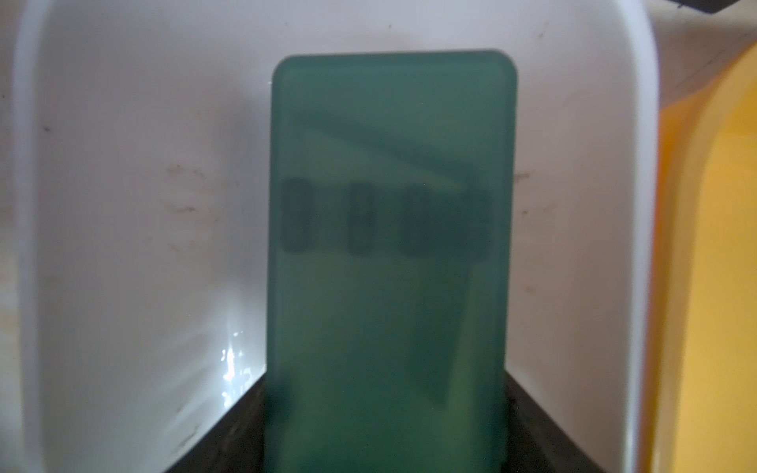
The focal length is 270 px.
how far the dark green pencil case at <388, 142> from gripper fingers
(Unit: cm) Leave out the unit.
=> 8
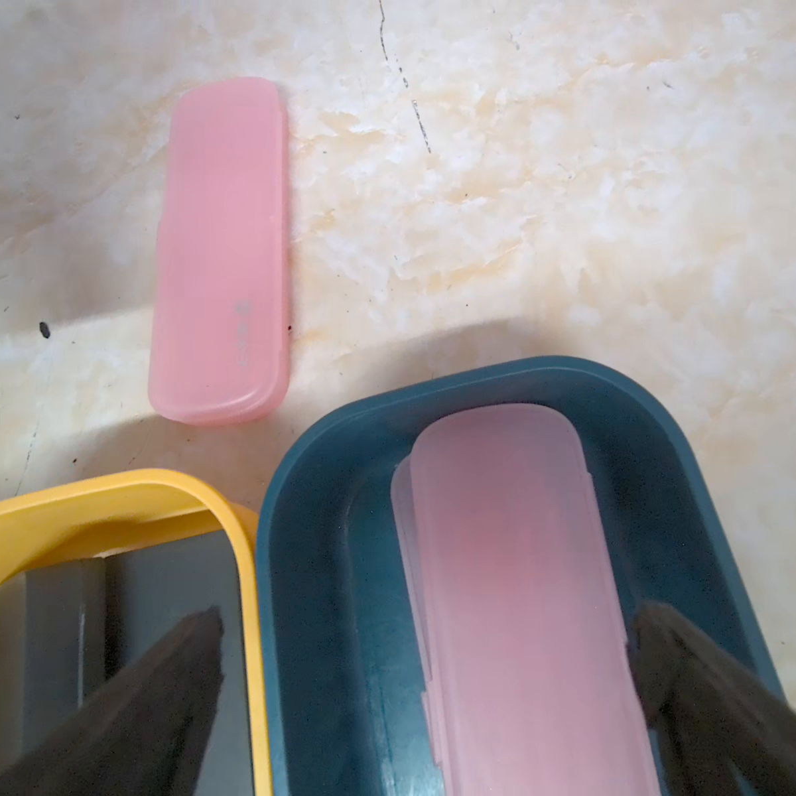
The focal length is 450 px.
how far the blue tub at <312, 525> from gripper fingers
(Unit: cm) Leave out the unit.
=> 12
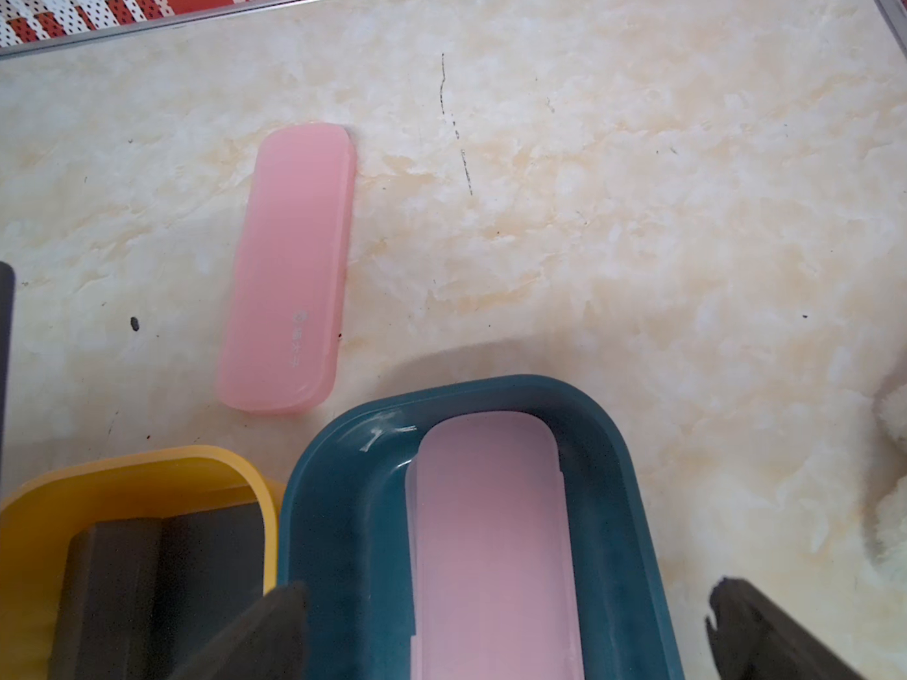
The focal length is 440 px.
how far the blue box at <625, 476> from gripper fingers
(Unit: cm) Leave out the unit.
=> 12
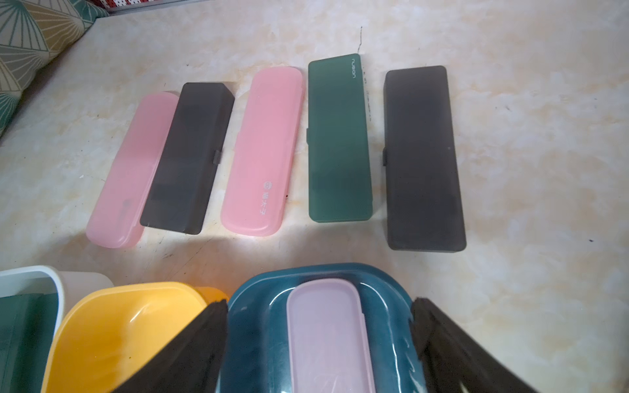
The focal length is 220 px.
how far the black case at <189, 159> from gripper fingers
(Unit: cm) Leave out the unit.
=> 29
